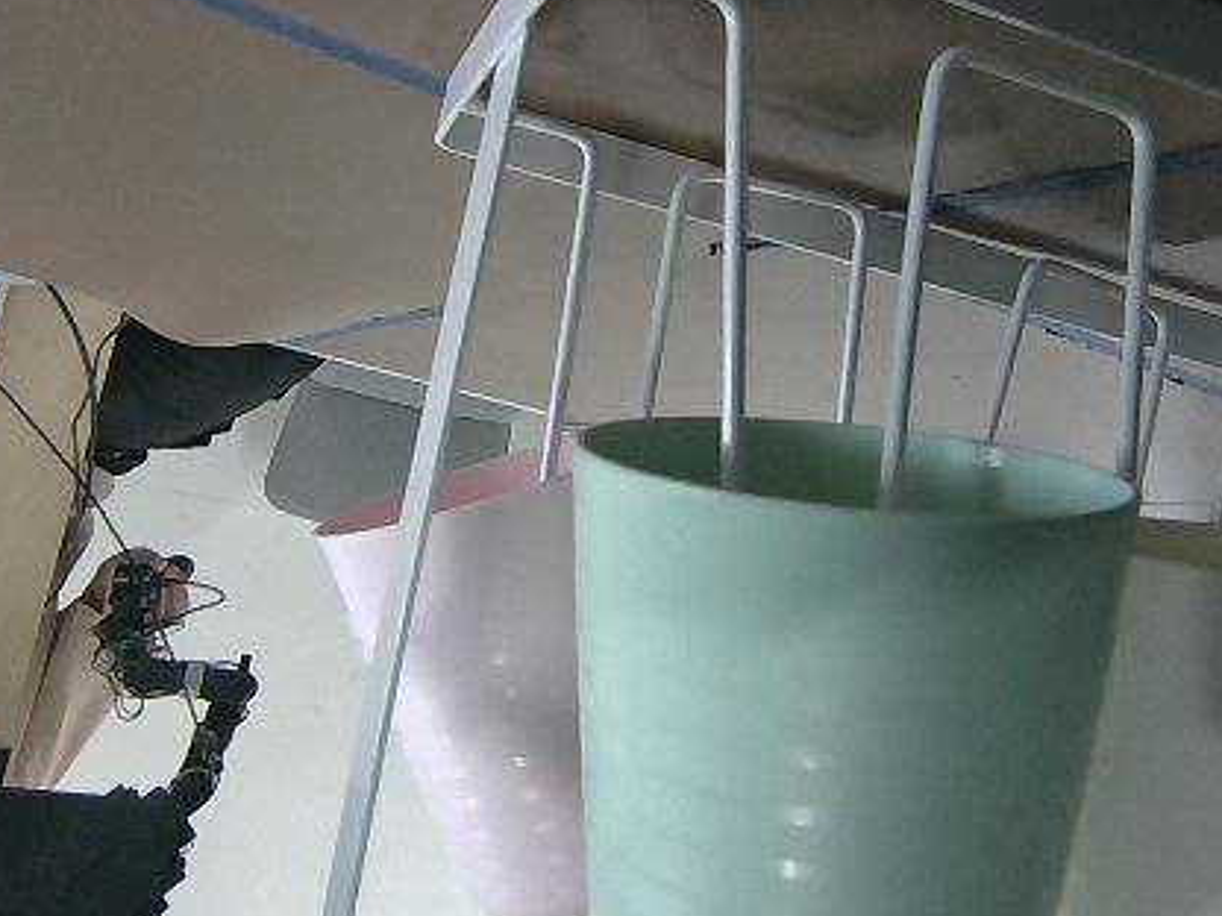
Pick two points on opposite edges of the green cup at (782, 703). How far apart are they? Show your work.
Real span ≈ 6.3 cm
Edges: (583, 703), (1097, 703)
Span in pixels = 1097 - 583 = 514 px
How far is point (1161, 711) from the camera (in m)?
0.184
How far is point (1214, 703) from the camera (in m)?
0.180
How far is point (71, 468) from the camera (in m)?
1.218
